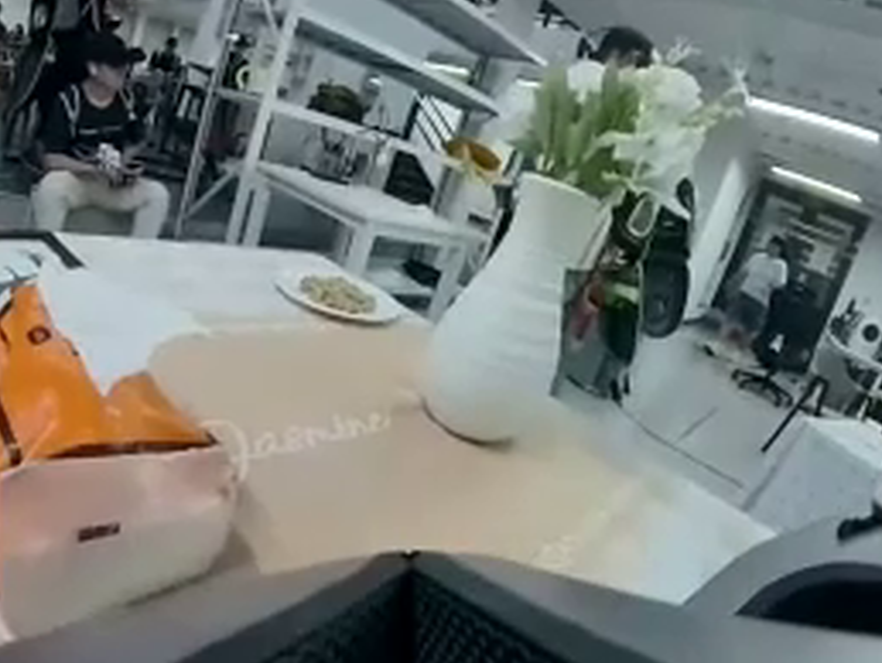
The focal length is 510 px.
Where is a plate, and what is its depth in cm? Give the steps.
Position in the image: (388, 312)
Opposite edges: (282, 277), (399, 316)
Apparent size = √((399 − 282)² + (316 − 277)²) = 123 px
Physical size ≈ 14.6 cm
Distance from the camera = focal length × physical size / apparent size = 510 × 14.6 / 123 = 60.5 cm
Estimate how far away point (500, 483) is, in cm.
34.7
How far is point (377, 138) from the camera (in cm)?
254.1
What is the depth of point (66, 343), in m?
0.188
